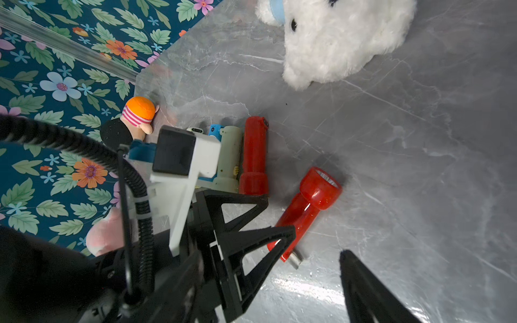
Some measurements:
From fingertips to the grey metal plug @ 295,261, what's the distance?
(A) 32.6 in
(B) 7.0 in
(C) 15.1 in
(D) 3.2 in
-> B
distance gripper fingertips→the red flashlight @ 304,213?
(A) 8.0 in
(B) 5.3 in
(C) 3.5 in
(D) 12.1 in
-> B
